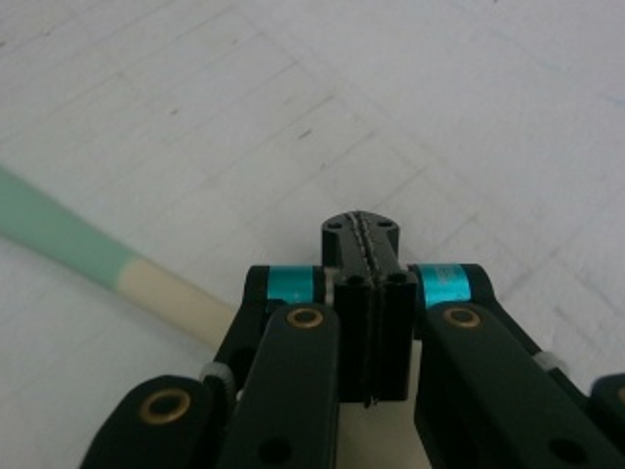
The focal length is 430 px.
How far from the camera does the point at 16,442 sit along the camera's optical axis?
0.316ft

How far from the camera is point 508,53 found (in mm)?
136

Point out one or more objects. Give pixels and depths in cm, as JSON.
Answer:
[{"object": "utensil", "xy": [24, 221], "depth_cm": 12.1}]

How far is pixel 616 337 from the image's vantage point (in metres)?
0.097

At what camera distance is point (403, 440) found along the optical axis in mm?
80

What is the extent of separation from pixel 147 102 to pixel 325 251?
3.34 inches

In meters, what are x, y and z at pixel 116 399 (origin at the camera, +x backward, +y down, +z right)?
(-0.098, 0.039, -0.046)

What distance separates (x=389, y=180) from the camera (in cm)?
11.9

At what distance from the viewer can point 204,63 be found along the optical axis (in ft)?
0.472

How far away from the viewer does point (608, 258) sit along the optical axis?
0.105m

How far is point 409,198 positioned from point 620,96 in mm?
73

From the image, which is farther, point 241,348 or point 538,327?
point 538,327

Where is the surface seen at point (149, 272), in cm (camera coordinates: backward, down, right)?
(-11.1, 1.0, -4.3)

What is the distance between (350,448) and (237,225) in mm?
62

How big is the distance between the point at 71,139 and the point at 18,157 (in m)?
0.017

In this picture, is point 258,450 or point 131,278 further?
point 131,278

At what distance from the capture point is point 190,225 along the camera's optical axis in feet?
0.383

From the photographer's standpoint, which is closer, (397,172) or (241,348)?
(241,348)
